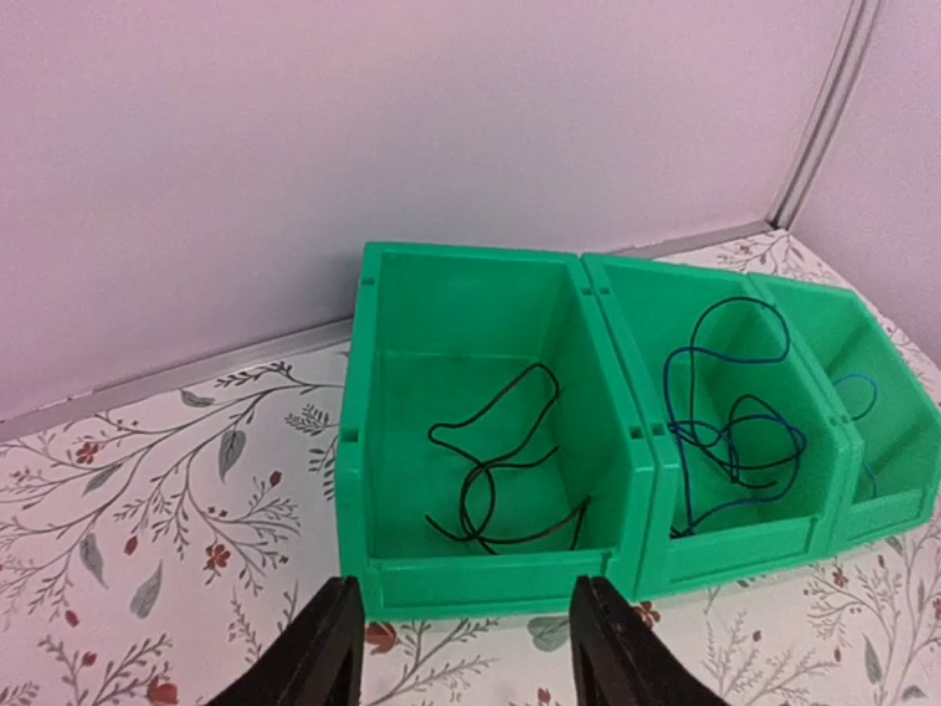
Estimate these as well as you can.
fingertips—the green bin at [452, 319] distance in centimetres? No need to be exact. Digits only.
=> 21
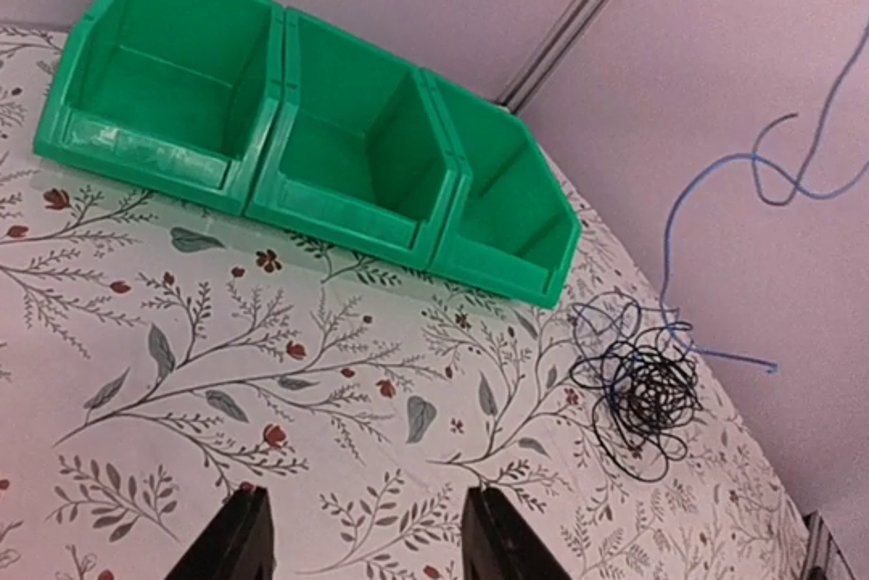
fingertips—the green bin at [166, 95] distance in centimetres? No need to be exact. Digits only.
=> 34
